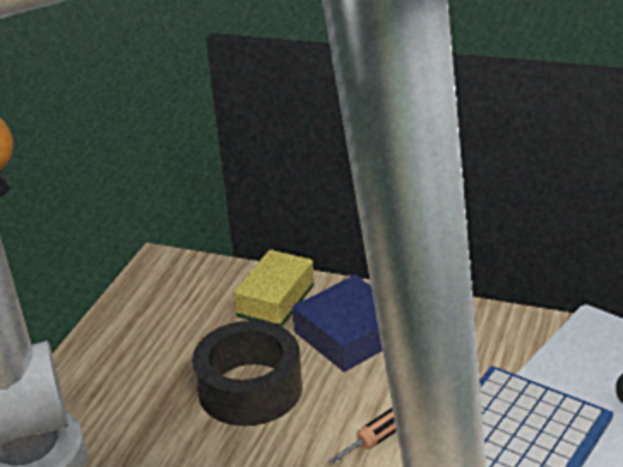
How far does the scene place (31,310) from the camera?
7.876 feet

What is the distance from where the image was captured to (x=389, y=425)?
92.6 cm

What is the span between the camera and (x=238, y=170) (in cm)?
146.3

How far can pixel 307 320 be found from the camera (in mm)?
1043

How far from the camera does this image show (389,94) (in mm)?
352

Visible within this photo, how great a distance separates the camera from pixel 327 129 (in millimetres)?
1370
